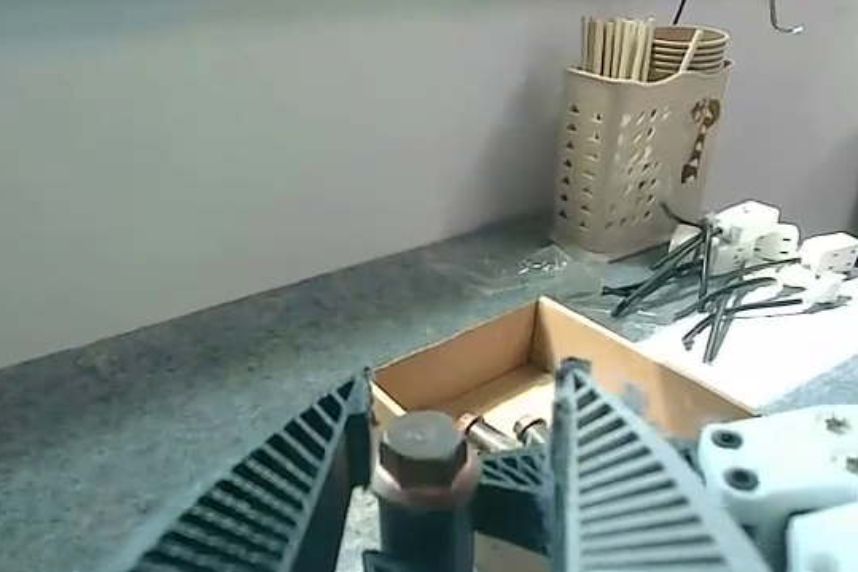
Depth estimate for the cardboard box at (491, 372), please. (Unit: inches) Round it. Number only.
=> 18
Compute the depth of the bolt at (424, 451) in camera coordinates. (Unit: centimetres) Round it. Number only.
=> 13
